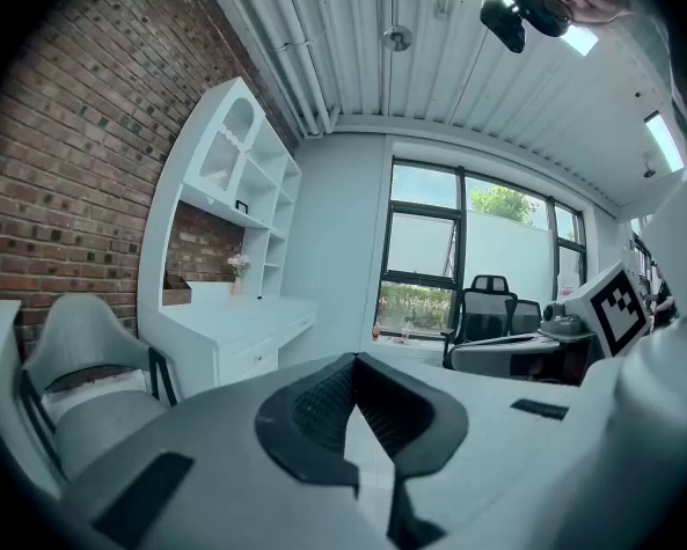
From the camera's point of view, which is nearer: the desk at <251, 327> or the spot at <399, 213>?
the desk at <251, 327>

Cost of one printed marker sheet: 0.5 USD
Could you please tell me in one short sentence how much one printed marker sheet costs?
One printed marker sheet costs 0.5 USD.

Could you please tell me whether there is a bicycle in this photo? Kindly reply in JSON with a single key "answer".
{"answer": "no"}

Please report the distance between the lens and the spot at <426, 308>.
1.9m

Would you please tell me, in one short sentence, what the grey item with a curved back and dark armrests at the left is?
It is a chair.

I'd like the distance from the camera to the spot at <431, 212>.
1.9m

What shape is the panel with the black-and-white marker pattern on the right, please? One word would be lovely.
Square

